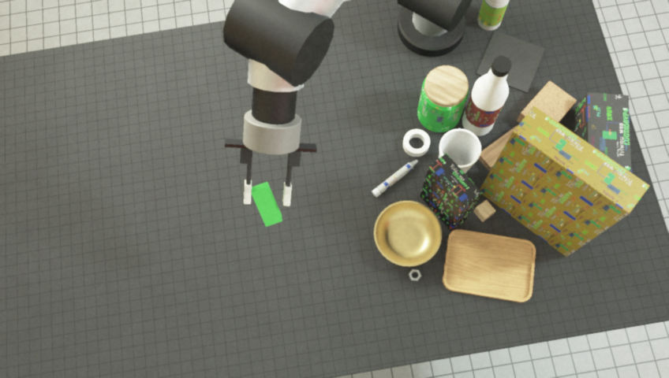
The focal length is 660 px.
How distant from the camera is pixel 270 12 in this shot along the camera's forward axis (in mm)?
857

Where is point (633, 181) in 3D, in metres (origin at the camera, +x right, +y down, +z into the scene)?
(0.421, -0.011, 0.934)

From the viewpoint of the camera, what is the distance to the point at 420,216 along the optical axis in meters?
1.218

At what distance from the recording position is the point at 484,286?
3.887 ft

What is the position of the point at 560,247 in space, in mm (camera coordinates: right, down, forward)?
(404, 105, 1183)

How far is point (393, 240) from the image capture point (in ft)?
3.986

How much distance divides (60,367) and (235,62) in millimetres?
662

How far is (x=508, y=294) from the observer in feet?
3.868

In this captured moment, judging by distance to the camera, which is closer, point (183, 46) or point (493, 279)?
point (493, 279)

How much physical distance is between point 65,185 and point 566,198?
0.910 m

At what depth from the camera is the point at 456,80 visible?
117.5cm

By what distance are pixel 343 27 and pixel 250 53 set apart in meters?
0.513

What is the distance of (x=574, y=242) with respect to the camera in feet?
3.681

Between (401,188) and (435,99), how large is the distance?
0.609ft

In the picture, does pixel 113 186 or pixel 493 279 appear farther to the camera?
pixel 113 186

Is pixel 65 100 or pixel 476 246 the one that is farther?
pixel 65 100

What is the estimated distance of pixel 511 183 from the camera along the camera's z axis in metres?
1.111
